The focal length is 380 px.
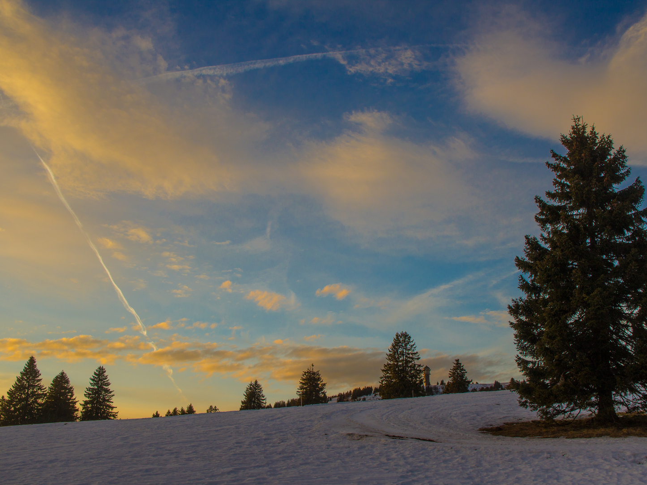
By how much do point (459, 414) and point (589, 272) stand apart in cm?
1180

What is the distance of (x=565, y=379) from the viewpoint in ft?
48.7

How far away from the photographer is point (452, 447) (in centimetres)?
1263

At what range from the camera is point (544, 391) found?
49.5 ft

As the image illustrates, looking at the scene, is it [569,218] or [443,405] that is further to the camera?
[443,405]

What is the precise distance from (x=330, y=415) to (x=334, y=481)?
13136mm

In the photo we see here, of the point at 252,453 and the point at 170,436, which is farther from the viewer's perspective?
the point at 170,436

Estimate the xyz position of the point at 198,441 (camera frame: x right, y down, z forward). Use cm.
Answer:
(-467, 750, 1473)

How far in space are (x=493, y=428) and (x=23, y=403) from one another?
210 feet

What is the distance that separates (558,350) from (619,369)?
93.3 inches

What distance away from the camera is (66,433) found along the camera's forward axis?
17.8 meters

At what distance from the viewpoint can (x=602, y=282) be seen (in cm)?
1457

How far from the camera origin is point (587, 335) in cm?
1489

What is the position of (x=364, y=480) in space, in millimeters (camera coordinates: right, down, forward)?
(995, 5732, 9195)

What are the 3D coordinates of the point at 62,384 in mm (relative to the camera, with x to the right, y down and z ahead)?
(-37338, 20389, 57152)

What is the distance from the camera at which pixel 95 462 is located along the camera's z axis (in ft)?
37.3

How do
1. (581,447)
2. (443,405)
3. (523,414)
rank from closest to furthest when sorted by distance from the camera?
(581,447)
(523,414)
(443,405)

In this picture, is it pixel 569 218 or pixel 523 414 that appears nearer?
pixel 569 218

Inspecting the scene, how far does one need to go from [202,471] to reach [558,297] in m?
14.6

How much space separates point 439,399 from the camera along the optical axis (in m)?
28.4

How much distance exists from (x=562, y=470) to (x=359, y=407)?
1670cm

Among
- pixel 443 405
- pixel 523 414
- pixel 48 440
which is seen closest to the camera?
pixel 48 440

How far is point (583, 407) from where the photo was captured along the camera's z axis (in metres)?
14.6
